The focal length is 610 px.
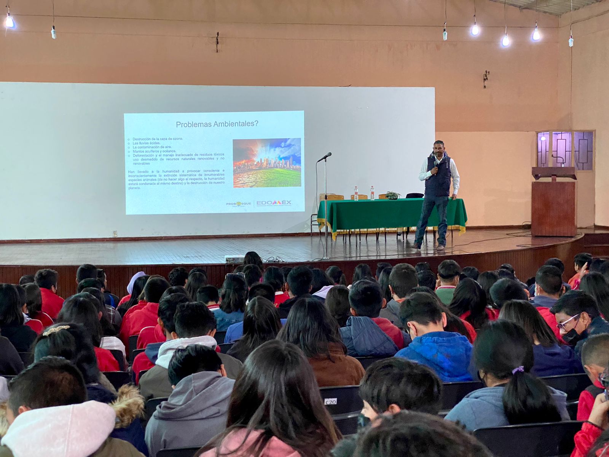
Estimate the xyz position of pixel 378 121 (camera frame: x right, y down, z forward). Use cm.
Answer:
(136, -197, 1127)

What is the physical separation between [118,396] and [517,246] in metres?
7.32

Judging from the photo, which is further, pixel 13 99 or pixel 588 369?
pixel 13 99

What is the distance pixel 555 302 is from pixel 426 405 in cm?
218

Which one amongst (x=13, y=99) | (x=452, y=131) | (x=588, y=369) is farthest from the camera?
(x=452, y=131)

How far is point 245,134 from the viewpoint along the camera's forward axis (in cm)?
1069

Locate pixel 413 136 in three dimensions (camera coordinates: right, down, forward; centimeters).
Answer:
(202, -170, 1136)

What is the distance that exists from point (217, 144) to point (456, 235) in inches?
175

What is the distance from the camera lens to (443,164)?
8039 millimetres

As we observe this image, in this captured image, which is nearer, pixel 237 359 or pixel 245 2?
pixel 237 359

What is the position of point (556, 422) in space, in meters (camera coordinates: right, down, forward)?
(0.67, 0.52, 1.63)

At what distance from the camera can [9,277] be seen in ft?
23.3

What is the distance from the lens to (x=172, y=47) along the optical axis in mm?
11430

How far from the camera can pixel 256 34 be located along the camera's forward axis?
38.4ft

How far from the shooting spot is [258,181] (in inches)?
424

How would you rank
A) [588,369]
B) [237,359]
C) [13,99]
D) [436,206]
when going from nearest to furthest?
1. [588,369]
2. [237,359]
3. [436,206]
4. [13,99]

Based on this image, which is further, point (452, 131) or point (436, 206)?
point (452, 131)

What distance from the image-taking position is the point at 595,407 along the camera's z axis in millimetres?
1588

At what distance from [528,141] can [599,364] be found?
11322 millimetres

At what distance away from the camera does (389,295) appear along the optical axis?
4703mm

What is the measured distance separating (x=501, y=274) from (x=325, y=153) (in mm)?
6707

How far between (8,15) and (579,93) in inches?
411

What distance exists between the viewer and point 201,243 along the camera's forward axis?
992 centimetres
